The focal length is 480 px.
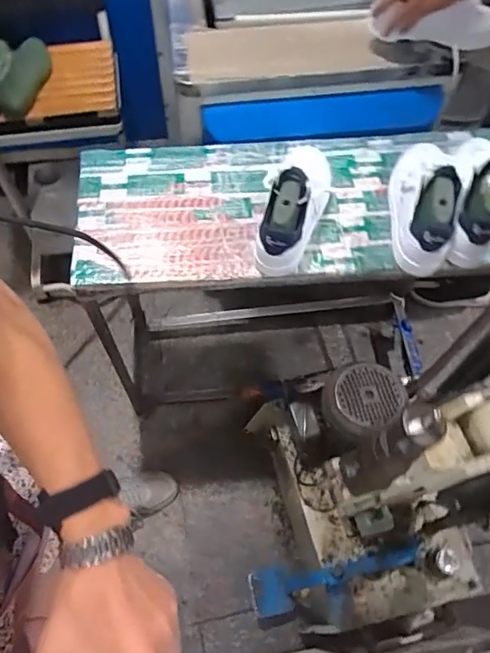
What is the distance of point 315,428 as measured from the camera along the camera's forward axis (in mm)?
1039

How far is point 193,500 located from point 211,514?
6.4cm

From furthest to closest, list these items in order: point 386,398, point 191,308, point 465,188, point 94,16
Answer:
1. point 191,308
2. point 94,16
3. point 386,398
4. point 465,188

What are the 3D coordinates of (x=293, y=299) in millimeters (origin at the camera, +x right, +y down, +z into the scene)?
(156, -87, 1583)

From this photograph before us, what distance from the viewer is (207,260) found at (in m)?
0.828

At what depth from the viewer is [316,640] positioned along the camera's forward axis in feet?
3.677

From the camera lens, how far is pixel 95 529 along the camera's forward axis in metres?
0.371

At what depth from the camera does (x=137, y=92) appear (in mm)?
1548

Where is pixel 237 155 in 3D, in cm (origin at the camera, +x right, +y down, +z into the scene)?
(-1.8, -33.6, 95.6)

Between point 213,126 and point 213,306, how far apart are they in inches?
27.00

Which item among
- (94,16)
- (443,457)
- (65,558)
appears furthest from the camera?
(94,16)

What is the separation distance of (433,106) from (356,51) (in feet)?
0.634

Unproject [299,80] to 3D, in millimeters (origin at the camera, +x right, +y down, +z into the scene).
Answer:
(106, -486, 973)

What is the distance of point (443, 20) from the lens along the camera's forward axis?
1.002 m

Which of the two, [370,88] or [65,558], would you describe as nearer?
[65,558]

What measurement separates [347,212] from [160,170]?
1.195ft

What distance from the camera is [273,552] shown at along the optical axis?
4.161 feet

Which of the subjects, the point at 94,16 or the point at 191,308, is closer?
the point at 94,16

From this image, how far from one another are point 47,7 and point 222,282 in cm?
92.0

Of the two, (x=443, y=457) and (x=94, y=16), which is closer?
(x=443, y=457)

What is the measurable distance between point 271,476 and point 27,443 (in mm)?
1041

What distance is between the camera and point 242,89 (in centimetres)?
97.2

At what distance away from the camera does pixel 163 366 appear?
4.882ft
